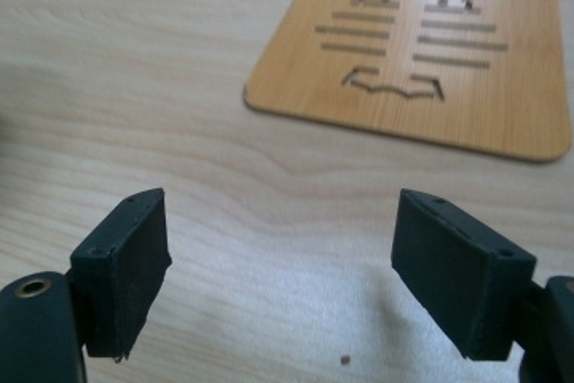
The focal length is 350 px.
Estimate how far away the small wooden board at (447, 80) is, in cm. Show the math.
Real size: about 14.5 cm
Edges: (249, 80), (565, 80)
Apparent size = 565 - 249 = 316 px
Depth = focal length * real size / apparent size = 350 * 14.5 / 316 = 16.1 cm
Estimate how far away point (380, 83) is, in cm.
16.9
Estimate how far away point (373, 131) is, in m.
0.156
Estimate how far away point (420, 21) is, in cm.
18.9
